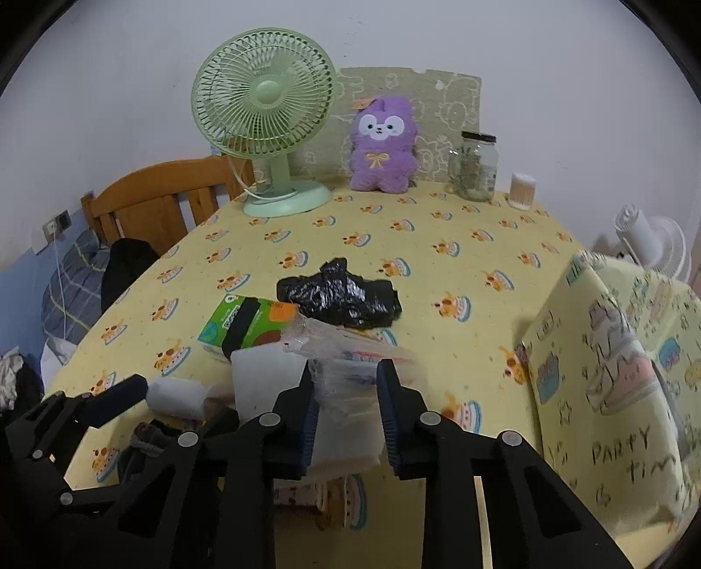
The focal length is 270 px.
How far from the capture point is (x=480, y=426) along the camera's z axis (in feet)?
0.473

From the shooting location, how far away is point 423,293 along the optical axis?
0.251 metres

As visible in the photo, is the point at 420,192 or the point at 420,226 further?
the point at 420,192

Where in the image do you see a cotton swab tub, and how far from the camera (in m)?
[521,190], 0.427 m

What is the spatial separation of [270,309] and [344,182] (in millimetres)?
447

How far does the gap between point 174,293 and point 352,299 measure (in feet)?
0.724

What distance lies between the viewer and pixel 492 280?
262mm

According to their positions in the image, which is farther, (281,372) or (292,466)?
(281,372)

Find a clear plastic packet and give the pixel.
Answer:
(350,363)

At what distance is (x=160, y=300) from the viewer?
0.265 meters

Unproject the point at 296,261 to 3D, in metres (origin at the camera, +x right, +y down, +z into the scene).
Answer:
(-0.060, -0.045, 0.309)

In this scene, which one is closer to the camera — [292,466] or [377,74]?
[292,466]

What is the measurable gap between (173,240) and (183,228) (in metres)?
0.065

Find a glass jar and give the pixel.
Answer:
(475,166)

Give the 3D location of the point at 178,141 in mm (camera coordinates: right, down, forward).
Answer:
(-491, -458, 565)

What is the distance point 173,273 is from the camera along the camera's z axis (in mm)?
308

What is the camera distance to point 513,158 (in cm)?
48.1

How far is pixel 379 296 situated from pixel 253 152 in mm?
301

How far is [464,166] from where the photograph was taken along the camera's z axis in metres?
0.441

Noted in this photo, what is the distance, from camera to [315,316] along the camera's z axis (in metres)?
0.209

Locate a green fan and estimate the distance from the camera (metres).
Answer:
[267, 114], 0.294 metres

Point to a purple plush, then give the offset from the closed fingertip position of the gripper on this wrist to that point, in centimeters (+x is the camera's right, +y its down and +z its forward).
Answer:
(381, 145), offset (6.1, -33.0, 31.9)

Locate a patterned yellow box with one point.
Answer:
[614, 372]
